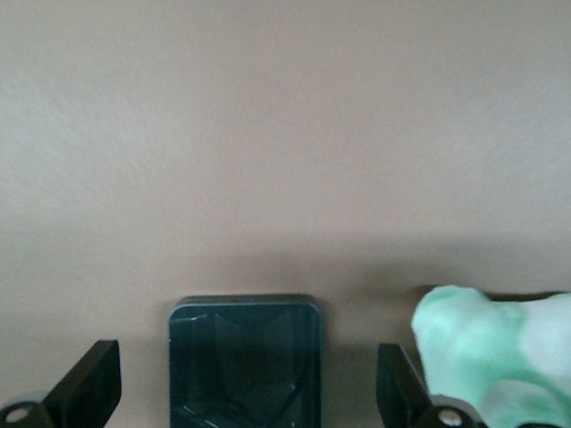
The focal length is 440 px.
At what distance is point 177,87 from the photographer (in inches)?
8.35

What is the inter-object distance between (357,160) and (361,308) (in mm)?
74

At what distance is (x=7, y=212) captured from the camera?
0.21 metres

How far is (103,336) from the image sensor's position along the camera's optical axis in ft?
0.71

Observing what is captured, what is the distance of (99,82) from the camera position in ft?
0.69

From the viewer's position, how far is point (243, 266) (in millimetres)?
218

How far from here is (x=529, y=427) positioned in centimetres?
10.2

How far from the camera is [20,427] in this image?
10.3 centimetres

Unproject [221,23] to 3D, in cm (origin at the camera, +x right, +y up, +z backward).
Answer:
(-3.2, 9.5, -21.2)

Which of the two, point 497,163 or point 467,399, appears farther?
point 497,163

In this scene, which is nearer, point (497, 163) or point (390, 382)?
point (390, 382)

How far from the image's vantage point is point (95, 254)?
214 millimetres

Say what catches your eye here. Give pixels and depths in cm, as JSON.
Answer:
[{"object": "phone", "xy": [246, 362], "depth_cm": 20.9}]

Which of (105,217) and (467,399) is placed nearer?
(467,399)

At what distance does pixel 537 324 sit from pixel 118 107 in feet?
0.69

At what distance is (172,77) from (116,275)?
0.10 meters

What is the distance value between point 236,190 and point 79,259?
0.274 ft

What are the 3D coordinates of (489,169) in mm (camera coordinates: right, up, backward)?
(104, 23, -223)
